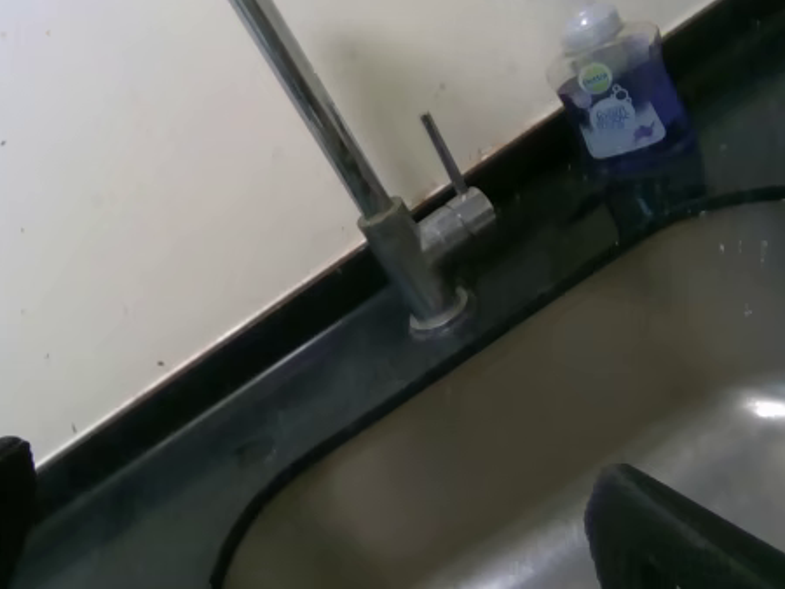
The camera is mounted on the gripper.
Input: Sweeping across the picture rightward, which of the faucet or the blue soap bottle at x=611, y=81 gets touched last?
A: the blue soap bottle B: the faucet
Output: A
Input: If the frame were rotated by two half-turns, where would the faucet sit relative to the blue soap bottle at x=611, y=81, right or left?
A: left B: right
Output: A
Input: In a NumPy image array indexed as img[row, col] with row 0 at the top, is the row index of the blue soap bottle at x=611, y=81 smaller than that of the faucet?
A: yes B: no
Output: A
